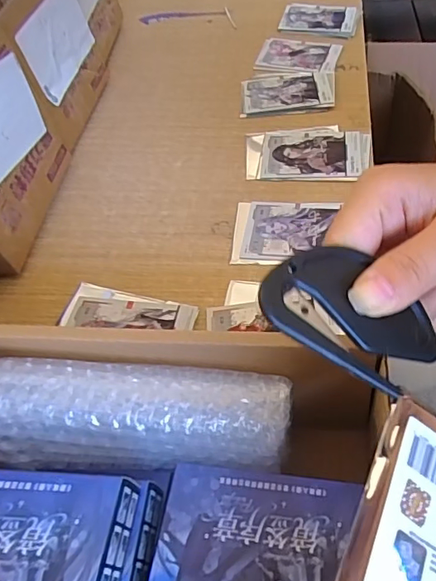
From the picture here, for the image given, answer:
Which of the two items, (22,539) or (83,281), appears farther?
(83,281)

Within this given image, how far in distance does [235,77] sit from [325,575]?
51.2cm

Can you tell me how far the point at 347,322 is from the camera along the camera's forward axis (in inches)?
6.50

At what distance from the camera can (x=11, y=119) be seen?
0.414 meters

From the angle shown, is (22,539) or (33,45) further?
(33,45)

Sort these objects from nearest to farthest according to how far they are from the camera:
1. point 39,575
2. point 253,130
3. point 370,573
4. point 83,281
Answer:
point 370,573, point 39,575, point 83,281, point 253,130

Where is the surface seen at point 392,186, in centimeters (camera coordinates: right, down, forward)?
(6.8, -4.1, 17.6)

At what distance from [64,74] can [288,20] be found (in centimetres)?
30.8

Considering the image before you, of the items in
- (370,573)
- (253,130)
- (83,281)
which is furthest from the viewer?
(253,130)

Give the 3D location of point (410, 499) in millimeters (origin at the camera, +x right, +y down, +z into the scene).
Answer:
(60, 62, 154)

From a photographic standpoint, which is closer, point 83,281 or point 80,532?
point 80,532

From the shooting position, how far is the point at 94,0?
577mm

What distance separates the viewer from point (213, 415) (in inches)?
10.39

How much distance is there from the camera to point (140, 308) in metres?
0.402

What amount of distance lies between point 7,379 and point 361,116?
0.402 meters

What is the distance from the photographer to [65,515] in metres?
0.244

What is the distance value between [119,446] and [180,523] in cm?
4.8

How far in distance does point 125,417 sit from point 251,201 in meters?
0.245

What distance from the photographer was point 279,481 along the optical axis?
0.857 feet

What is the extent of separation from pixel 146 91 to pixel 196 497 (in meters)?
0.479

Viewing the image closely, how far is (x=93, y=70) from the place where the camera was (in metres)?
0.553

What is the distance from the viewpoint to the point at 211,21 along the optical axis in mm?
657

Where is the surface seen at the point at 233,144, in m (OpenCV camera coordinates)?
(0.017, -0.158, 0.499)
